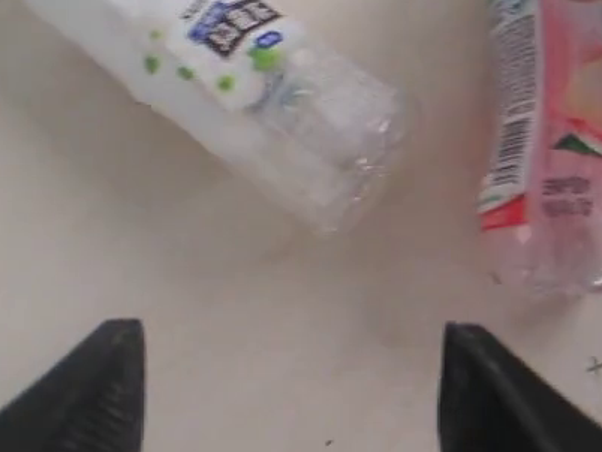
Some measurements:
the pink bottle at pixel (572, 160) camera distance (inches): 9.7
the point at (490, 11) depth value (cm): 28.9
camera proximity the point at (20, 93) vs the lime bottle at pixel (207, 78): lime bottle at pixel (207, 78)
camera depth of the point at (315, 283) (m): 0.313
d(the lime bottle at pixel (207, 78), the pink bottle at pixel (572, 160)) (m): 0.131
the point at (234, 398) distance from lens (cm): 30.7
